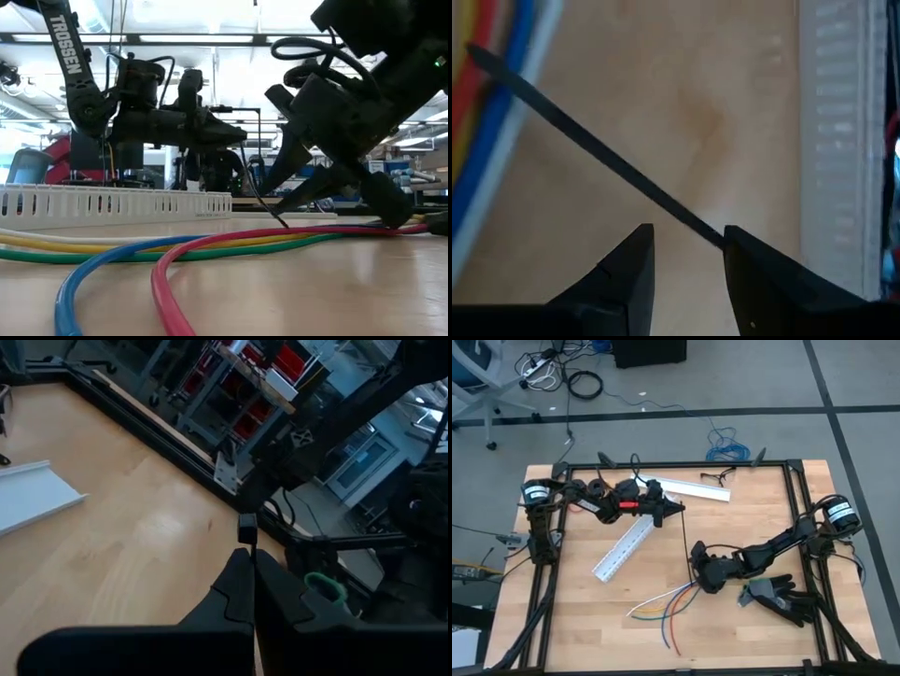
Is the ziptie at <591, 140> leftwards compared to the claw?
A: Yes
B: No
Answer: A
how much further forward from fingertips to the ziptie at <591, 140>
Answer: 15 mm
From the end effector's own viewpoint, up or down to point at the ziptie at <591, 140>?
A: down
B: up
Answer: B
